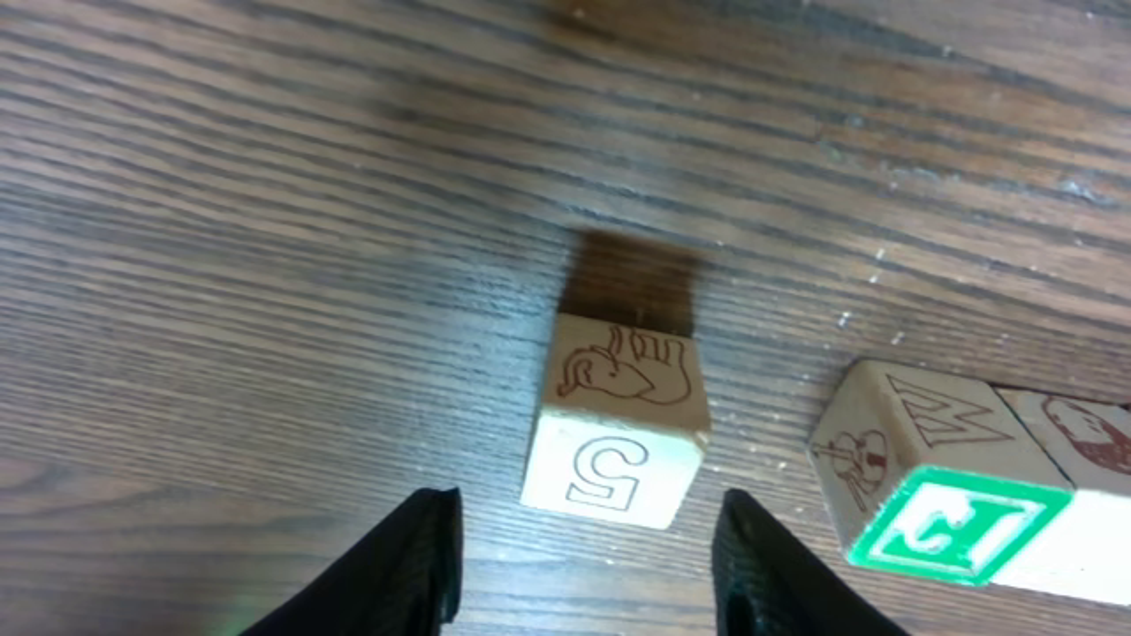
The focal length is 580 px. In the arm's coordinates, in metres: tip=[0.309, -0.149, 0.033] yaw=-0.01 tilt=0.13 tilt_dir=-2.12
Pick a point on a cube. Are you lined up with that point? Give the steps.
Cube: pixel (622, 426)
Going straight down, the gripper lands at: (566, 470)
Offset right in the picture ~ 0.010 m
Offset up in the picture ~ 0.011 m
Picture right, in the arm's axes = (cos(yaw), sin(yaw)) = (cos(-0.01), sin(-0.01)) = (1.000, -0.010)
Picture up, in the arm's axes = (-sin(yaw), cos(yaw)) = (0.010, 1.000)
Move = offset right * picture right + offset up * picture up = 0.010 * (1.000, -0.010) + 0.011 * (0.010, 1.000) = (0.010, 0.011) m
Target = tip + move = (0.309, -0.149) + (0.010, 0.011) = (0.319, -0.138) m
Distance to move = sqrt(0.010**2 + 0.011**2) = 0.015 m
Lined up (within 0.02 m)? 0.015 < 0.02, so yes
